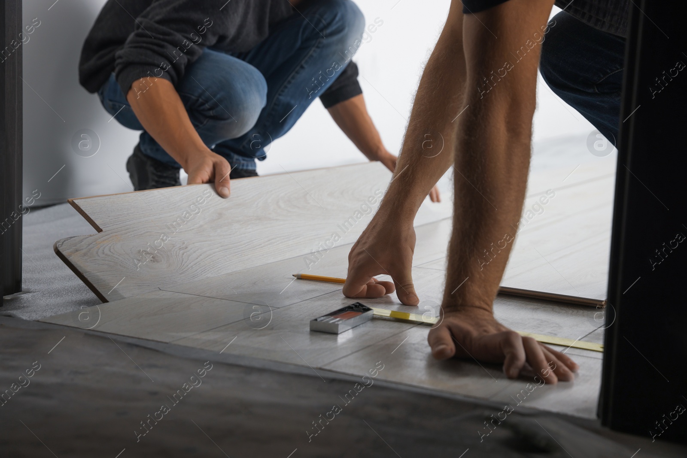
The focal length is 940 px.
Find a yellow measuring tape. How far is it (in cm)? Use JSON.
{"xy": [533, 336], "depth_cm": 136.2}
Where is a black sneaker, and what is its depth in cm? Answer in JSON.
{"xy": [150, 171], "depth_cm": 214.0}
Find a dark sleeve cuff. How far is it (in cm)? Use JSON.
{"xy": [138, 74], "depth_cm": 186.2}
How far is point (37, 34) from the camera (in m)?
2.31
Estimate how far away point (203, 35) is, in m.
1.98
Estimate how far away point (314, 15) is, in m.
2.22
